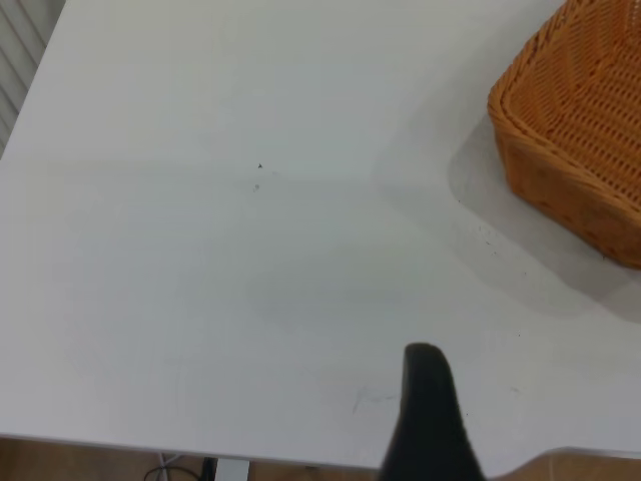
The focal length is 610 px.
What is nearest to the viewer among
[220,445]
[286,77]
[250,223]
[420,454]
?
[420,454]

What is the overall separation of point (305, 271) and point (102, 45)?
29.4 cm

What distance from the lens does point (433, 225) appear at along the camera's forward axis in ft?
1.589

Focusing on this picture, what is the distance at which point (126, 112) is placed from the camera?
530 mm

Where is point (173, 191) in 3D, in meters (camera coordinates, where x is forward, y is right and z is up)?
(0.494, -0.123, 0.045)

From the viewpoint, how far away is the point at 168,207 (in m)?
0.487

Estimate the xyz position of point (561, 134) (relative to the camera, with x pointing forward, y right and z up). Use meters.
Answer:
(0.516, 0.195, 0.094)

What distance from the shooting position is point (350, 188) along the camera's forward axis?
499mm

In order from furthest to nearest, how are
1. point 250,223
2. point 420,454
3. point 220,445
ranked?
point 250,223, point 220,445, point 420,454

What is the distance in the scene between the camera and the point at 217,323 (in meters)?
0.443

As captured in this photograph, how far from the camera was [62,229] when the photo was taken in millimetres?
476

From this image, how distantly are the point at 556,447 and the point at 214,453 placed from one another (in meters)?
0.224

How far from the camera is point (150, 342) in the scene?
0.435m

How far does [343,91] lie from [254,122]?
0.084 m

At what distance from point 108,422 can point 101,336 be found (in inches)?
2.42

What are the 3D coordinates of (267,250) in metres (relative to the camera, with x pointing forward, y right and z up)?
(0.471, -0.046, -0.002)

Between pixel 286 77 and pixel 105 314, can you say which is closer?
pixel 105 314

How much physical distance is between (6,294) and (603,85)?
1.677ft

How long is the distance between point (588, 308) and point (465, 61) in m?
0.250

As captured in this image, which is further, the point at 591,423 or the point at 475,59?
the point at 475,59

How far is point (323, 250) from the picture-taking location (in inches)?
18.61

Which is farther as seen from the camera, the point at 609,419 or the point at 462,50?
the point at 462,50

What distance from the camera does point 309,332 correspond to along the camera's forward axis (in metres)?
0.441
